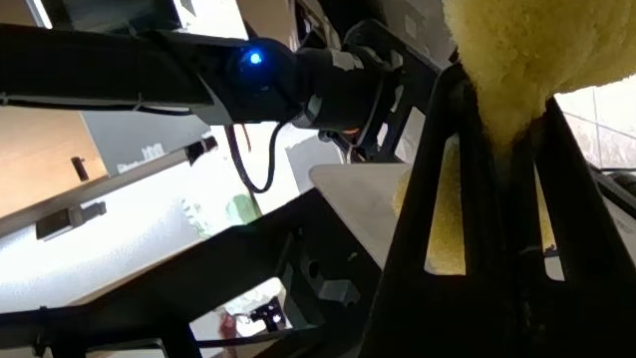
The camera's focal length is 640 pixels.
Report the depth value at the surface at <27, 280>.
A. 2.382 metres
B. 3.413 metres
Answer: B
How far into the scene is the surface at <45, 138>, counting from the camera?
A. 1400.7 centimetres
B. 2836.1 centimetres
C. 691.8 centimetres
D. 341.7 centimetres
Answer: D
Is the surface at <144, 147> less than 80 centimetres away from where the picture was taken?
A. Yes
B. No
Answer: B
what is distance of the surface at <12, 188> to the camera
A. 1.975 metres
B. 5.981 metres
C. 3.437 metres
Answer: C
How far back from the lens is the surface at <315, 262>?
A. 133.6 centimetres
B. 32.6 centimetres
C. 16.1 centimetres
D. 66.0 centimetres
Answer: B
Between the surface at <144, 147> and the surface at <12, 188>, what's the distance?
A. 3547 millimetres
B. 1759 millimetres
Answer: B
